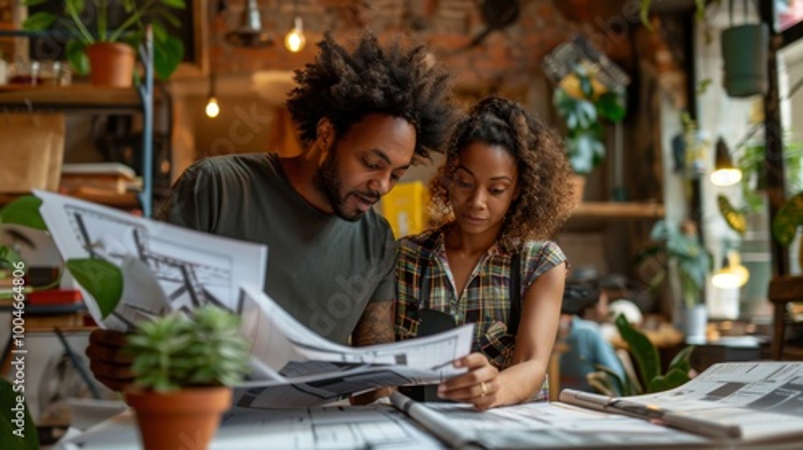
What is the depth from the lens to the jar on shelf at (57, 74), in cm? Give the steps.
Edges: (38, 73), (71, 73)
True size across the view ≈ 12.0 cm
Size in the image = 71 - 38 = 33 px
Focal length ≈ 870 px
Depth = focal length · true size / size in the image = 870 · 12.0 / 33 = 316.4 cm
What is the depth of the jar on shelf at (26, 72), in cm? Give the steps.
Edges: (8, 72), (39, 72)
True size across the view ≈ 10.9 cm
Size in the image = 39 - 8 = 31 px
Depth = focal length · true size / size in the image = 870 · 10.9 / 31 = 305.9 cm
